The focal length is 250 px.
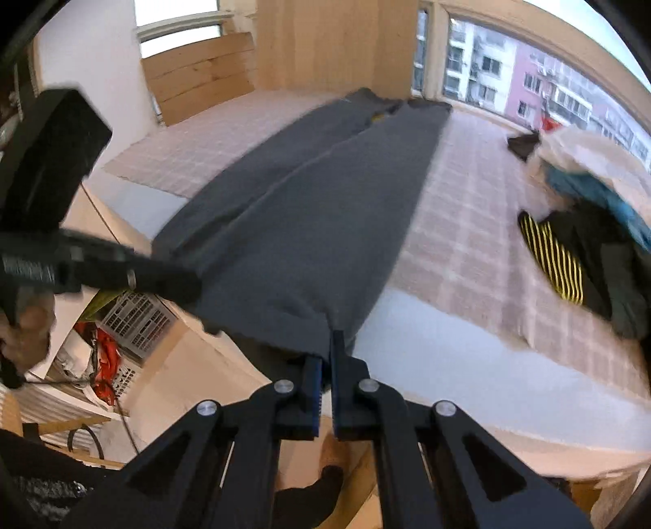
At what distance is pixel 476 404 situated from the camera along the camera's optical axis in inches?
4.85

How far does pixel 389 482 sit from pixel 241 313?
0.402ft

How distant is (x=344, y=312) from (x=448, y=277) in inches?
3.91

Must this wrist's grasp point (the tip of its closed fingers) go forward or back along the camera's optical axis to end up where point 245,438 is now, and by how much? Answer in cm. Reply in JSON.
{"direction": "back", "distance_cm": 7.3}

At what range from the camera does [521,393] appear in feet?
0.397

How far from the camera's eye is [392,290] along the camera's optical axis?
18.3 centimetres

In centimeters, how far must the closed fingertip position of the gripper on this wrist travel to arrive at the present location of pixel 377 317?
5.3

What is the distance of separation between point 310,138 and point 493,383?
345 mm

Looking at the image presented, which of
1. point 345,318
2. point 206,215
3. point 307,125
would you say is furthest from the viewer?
point 307,125

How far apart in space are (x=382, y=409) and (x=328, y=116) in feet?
1.379

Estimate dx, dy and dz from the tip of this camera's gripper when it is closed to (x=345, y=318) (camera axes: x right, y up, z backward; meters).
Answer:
(0.011, 0.009, -0.019)

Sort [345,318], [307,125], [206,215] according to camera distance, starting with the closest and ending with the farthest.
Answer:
[345,318]
[206,215]
[307,125]

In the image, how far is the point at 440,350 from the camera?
5.90 inches

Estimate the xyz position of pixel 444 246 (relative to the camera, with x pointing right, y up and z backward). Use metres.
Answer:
(0.108, 0.023, -0.211)

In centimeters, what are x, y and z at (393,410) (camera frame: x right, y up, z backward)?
(2.1, -4.3, -6.7)

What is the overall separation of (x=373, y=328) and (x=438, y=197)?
18.3 cm

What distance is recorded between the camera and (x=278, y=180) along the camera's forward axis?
24.5 cm

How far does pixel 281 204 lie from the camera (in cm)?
20.6

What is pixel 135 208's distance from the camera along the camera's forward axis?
10.60 inches

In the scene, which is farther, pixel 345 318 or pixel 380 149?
pixel 380 149

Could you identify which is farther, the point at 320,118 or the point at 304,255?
the point at 320,118

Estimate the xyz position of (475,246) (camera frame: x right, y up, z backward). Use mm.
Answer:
(143, 25, -210)

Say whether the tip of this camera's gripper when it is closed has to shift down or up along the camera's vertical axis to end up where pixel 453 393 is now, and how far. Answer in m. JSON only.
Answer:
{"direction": "down", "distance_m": 0.040}

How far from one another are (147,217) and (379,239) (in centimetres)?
27.5

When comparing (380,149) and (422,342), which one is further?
(380,149)

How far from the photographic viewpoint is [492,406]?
0.395 feet

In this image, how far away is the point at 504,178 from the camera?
0.298 metres
